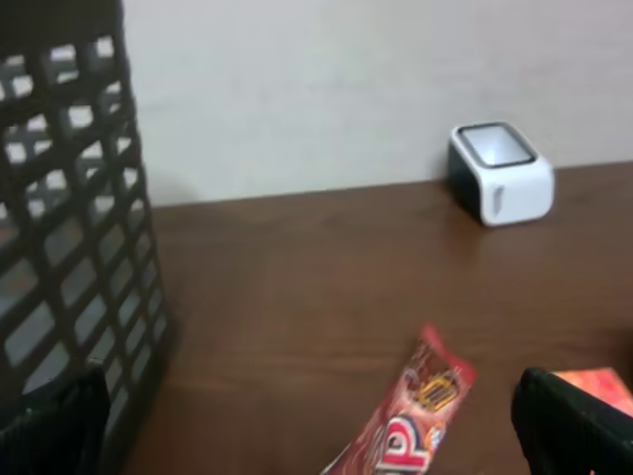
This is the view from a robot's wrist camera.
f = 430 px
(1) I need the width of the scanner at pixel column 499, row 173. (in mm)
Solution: 123
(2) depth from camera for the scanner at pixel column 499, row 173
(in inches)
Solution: 18
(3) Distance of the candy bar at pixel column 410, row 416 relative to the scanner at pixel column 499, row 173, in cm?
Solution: 31
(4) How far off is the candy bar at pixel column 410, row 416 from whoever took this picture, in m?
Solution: 0.26
